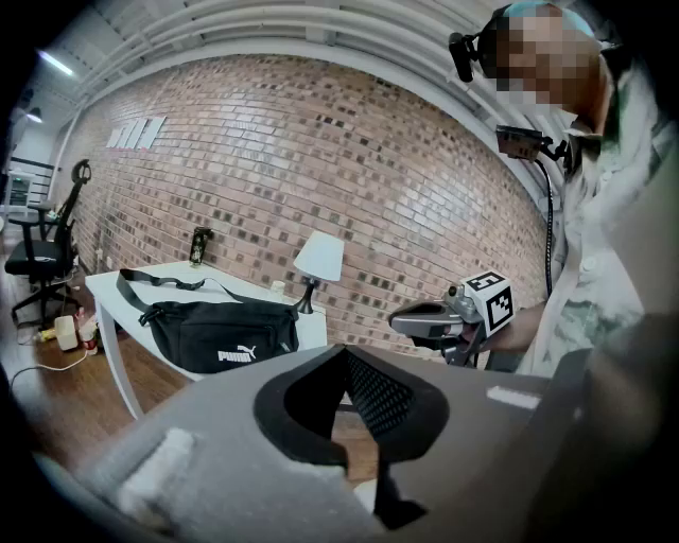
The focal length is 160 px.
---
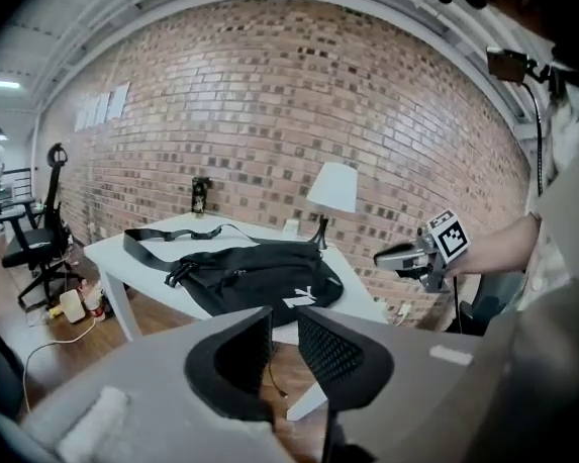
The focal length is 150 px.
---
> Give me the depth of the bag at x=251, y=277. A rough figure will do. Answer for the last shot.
28 cm
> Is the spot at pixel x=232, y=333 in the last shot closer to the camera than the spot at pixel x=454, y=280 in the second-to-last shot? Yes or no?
Yes
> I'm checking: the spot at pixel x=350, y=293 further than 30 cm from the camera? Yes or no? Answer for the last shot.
Yes
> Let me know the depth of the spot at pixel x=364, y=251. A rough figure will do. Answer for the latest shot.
83 cm
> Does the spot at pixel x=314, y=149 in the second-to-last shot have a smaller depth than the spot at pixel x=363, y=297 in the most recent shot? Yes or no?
No
